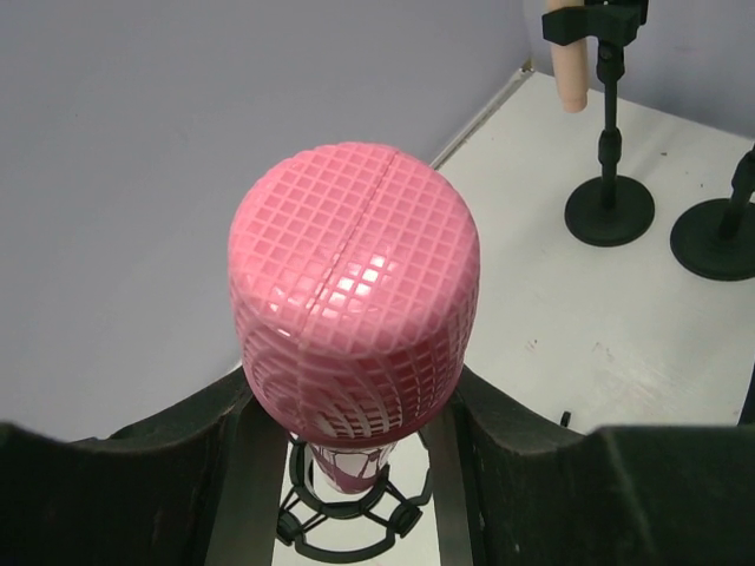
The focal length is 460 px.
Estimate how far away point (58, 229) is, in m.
0.48
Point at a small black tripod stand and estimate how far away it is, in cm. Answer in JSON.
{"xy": [609, 212], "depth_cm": 61.0}
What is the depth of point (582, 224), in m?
0.62
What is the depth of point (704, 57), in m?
0.60
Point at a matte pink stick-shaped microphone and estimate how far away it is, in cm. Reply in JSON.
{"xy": [355, 244], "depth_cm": 8.0}
